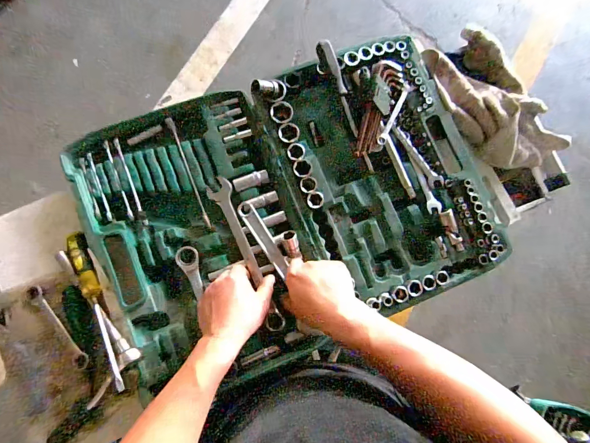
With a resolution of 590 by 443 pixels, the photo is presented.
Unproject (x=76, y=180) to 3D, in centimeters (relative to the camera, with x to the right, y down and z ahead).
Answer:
(-33.8, -6.3, 49.7)

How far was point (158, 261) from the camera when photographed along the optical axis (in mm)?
500

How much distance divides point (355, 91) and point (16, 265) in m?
0.618

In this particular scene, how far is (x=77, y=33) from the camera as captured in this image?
1.426m

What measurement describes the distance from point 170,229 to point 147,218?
0.040 metres

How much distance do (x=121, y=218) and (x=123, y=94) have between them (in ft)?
4.018

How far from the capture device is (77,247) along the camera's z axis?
0.484 meters

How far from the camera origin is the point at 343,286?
0.429 meters

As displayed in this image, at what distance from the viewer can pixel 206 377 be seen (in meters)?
0.369

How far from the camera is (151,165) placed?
0.520 meters

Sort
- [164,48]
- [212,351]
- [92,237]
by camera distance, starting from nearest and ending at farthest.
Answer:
[212,351]
[92,237]
[164,48]

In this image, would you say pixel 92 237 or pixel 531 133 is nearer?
pixel 92 237

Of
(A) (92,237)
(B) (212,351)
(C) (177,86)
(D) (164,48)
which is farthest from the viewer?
(D) (164,48)

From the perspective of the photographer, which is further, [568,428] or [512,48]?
[512,48]

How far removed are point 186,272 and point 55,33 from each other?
149.6 cm

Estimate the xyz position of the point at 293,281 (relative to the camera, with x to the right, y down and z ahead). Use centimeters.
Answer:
(-0.2, 8.1, 43.5)

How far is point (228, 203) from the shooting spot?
0.513 m

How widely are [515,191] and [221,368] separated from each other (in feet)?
2.095

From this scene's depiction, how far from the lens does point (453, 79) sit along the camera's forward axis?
1.846 ft

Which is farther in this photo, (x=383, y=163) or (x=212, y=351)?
(x=383, y=163)

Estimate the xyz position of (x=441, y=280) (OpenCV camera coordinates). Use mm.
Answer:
(232, 93, 510)

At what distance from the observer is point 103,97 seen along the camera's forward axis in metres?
1.419

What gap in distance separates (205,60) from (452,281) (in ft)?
4.385
